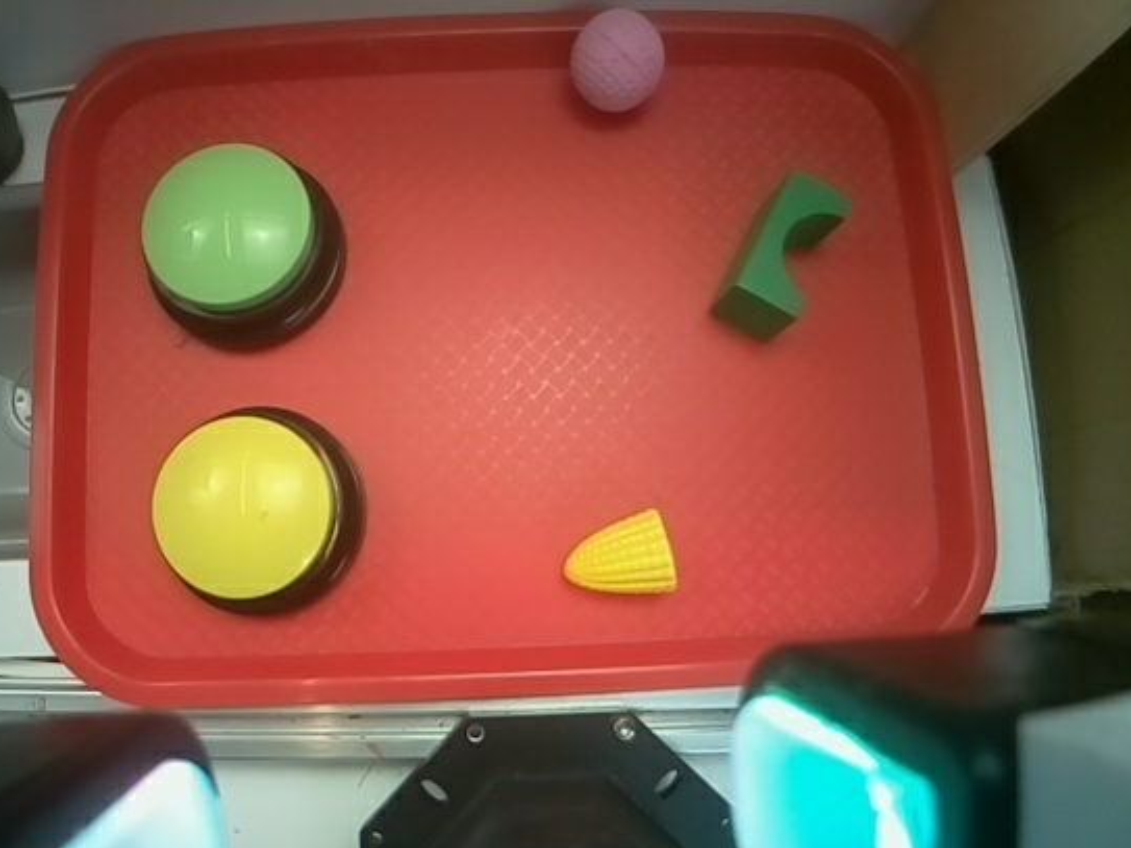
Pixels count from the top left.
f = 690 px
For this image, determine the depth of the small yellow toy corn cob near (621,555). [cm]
29 cm
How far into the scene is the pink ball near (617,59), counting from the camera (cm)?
29 cm
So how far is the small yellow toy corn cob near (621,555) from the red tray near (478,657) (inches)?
3 in
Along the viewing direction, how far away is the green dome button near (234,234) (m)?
0.27 m
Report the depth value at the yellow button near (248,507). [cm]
26 cm
